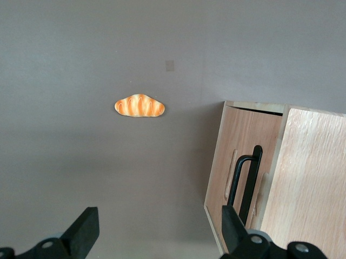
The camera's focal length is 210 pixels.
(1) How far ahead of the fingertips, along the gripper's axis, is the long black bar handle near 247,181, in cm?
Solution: approximately 21.4 centimeters
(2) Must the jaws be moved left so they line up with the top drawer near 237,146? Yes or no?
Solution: no
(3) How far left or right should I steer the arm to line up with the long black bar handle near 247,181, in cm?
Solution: right 14.9 centimeters
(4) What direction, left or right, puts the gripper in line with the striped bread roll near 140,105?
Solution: left
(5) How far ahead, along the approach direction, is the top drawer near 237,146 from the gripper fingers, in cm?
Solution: approximately 30.2 centimeters
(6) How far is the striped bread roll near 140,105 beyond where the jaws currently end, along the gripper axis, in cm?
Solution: approximately 41.9 centimeters
